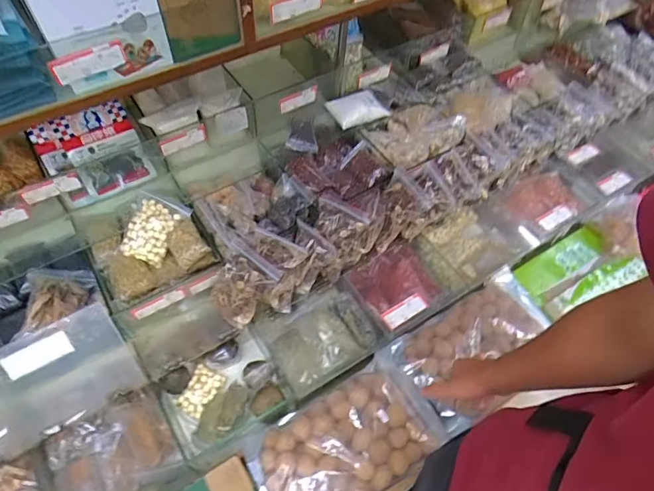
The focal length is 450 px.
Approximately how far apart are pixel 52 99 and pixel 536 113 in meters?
0.977

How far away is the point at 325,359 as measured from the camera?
0.831m

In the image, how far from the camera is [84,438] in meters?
0.783

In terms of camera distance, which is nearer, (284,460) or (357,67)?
(284,460)

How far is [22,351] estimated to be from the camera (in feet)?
2.326

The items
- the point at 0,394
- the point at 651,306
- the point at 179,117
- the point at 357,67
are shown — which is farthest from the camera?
the point at 357,67

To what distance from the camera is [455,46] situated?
1.132 metres

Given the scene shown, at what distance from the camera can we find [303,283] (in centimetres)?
86.1

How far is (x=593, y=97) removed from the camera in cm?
108.2

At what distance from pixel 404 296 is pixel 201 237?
0.420 meters

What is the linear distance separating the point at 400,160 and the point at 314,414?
53.7 cm

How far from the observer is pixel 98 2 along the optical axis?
54.5cm

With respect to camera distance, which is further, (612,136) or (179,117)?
(612,136)

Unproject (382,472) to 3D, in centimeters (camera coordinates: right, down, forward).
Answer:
(9.0, 37.0, 73.6)

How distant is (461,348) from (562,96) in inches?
26.40

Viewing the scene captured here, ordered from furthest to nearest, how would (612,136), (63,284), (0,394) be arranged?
(612,136)
(63,284)
(0,394)

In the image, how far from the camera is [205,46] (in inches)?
26.06

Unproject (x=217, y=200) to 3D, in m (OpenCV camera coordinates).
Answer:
(-0.228, -0.094, 0.944)

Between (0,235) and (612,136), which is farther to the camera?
(612,136)

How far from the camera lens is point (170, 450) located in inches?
29.97

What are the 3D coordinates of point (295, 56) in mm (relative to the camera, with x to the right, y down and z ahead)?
(-79, -475, 1133)

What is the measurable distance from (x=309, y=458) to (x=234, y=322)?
0.872 feet

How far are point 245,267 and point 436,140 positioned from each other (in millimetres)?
514
